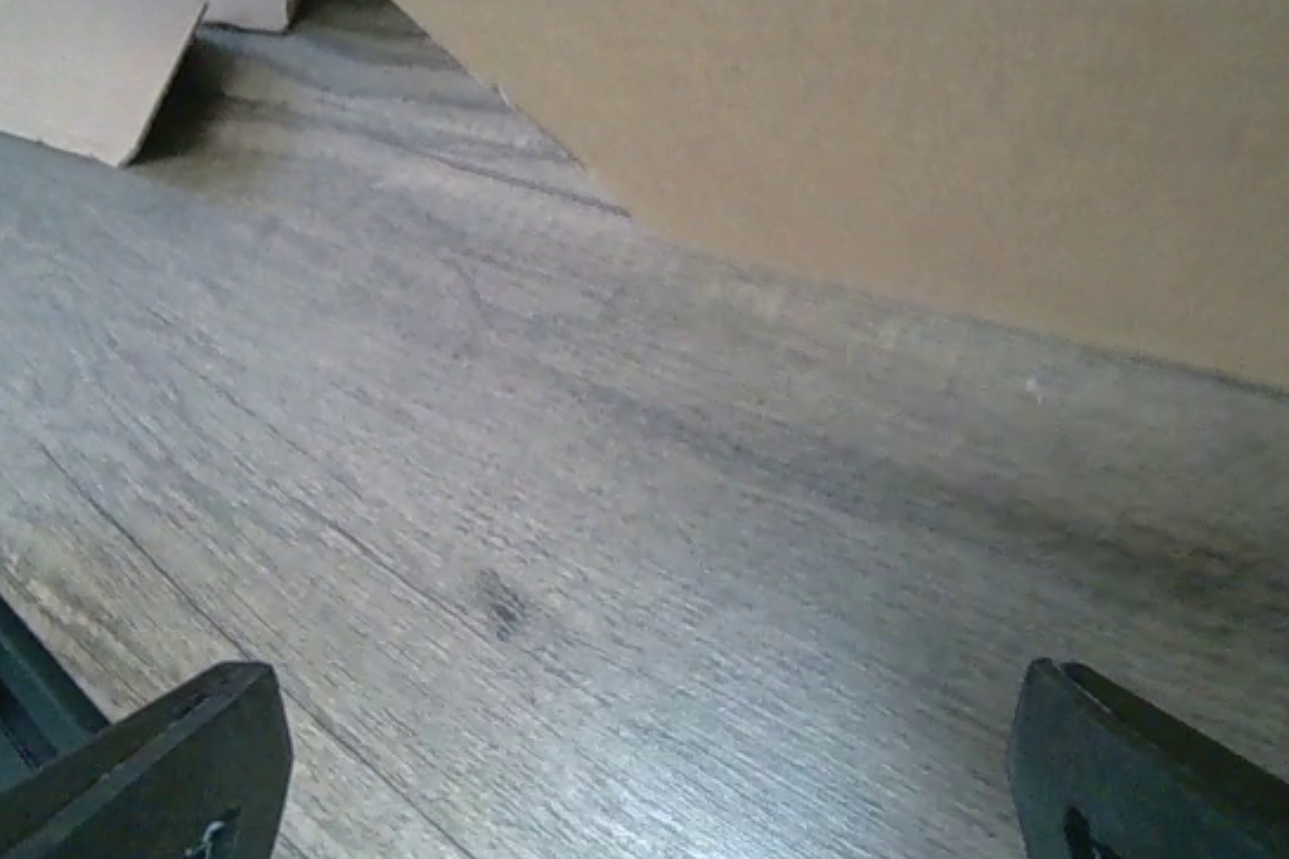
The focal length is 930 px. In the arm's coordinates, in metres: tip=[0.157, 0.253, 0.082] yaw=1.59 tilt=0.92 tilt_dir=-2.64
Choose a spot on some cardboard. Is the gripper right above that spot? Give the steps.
Cardboard: pixel (1051, 76)
Where the gripper would land: (873, 718)
Offset right in the image ~ 0.047 m
Offset up in the image ~ 0.056 m
Image right, in the arm's axes = (cos(yaw), sin(yaw)) = (cos(1.59), sin(1.59)) = (-0.019, 1.000)
Image up, in the arm's axes = (-sin(yaw), cos(yaw)) = (-1.000, -0.019)
Move = offset right * image right + offset up * image up = 0.047 * (-0.019, 1.000) + 0.056 * (-1.000, -0.019) = (-0.057, 0.046) m
New position = tip + move = (0.157, 0.253) + (-0.057, 0.046) = (0.100, 0.299) m
Length of the move = sqrt((-0.057)**2 + 0.046**2) = 0.073 m
Lined up (within 0.02 m)? 0.073 >= 0.02, so no
